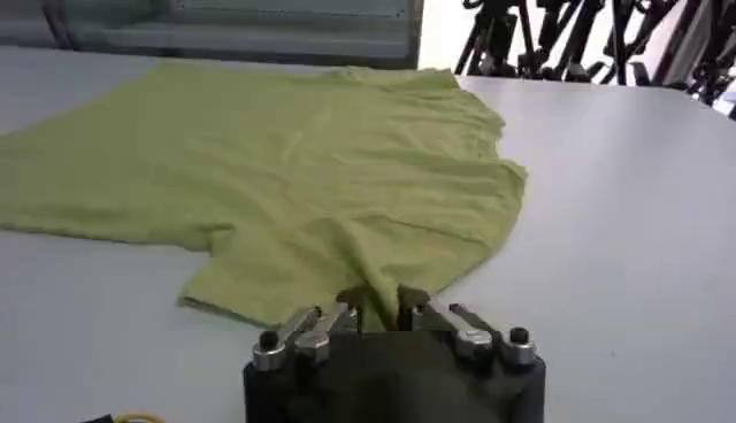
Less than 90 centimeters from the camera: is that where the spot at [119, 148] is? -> Yes
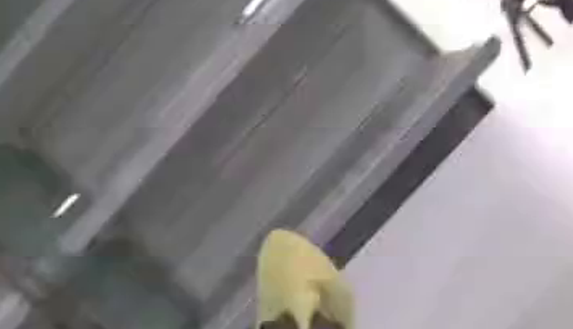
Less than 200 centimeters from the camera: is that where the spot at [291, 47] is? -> Yes
